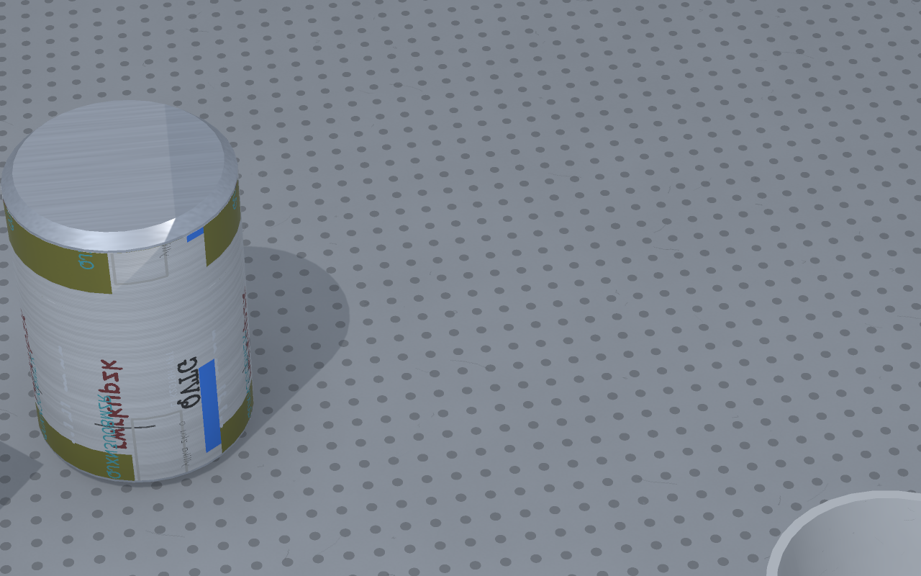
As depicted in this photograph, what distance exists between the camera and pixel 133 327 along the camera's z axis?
698 mm

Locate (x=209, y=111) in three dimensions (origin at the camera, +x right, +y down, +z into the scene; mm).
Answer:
(-101, -71, 902)

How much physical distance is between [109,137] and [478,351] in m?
0.16

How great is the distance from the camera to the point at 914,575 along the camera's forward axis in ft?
2.14

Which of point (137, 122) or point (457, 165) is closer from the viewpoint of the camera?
point (137, 122)

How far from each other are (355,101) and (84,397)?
9.10 inches

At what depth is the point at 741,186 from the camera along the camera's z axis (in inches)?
34.27

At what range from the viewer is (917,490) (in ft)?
2.47

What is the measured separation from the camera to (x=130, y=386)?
715 millimetres

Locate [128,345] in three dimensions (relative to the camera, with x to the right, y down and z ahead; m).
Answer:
(-0.104, 0.018, 0.703)

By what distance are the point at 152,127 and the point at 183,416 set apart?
9.5 centimetres

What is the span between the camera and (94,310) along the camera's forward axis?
69.3 cm

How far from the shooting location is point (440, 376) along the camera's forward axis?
2.590 feet

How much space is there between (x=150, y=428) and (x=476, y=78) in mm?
257

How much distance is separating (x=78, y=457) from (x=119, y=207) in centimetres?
10.2

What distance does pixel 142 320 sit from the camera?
69.7 centimetres

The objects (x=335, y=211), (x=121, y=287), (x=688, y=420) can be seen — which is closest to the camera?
(x=121, y=287)

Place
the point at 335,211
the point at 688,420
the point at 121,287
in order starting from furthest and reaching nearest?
1. the point at 335,211
2. the point at 688,420
3. the point at 121,287

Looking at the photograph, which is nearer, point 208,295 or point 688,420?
point 208,295

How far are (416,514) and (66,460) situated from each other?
11.9 centimetres

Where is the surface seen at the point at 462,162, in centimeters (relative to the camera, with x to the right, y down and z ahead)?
(0.1, -4.9, 88.0)

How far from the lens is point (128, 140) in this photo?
71.0 centimetres
